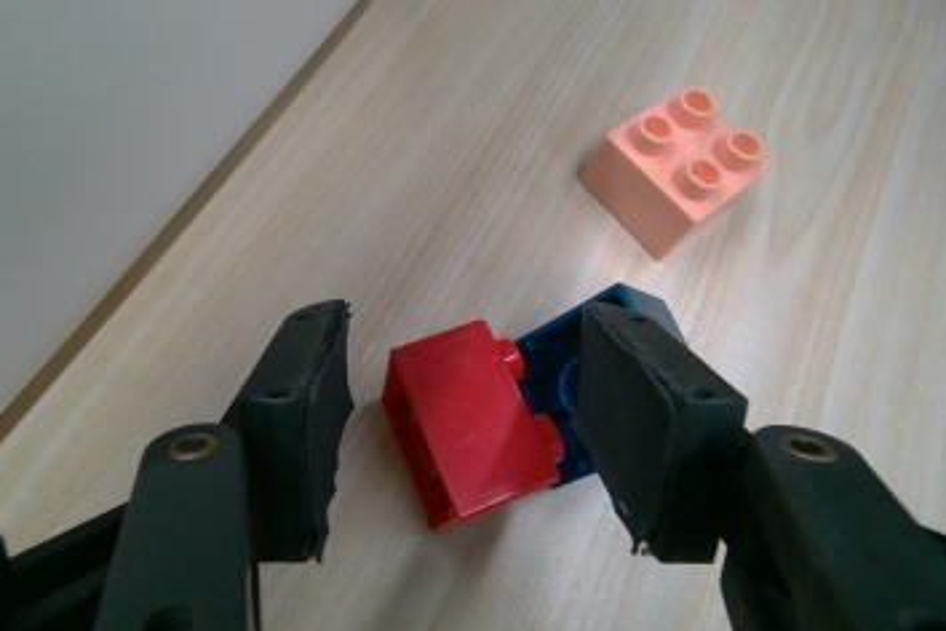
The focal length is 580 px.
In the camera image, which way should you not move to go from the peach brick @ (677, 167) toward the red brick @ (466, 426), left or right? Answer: right
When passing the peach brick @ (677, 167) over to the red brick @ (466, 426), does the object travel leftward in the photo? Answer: yes
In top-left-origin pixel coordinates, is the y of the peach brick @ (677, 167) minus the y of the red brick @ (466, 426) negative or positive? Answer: negative
